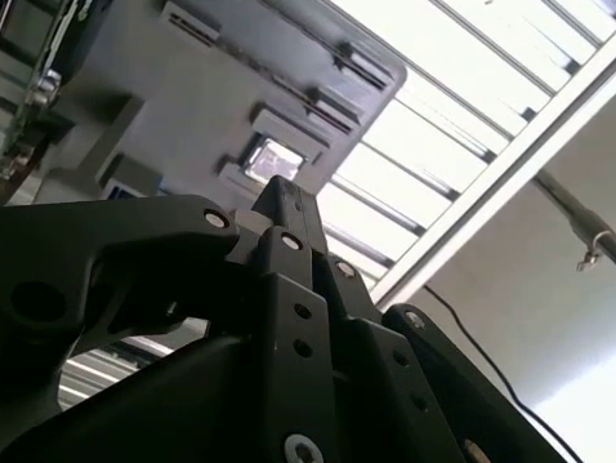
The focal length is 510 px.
Operator: Give the depth of the point at (88,330) relative to the camera. (Unit: centimeters) Roughly is fine.
Robot: about 9 cm
Operator: How far from the camera would you say the point at (43,421) is? (Unit: centimeters) Roughly is fine.
Robot: about 6 cm
Operator: What is the depth value of the point at (121,7)? (Unit: centimeters) Roughly is fine.
Robot: about 31 cm
Operator: Say how far the point at (121,7) is from the point at (88,330). (Unit: centimeters) Roughly is fine.
Robot: about 28 cm
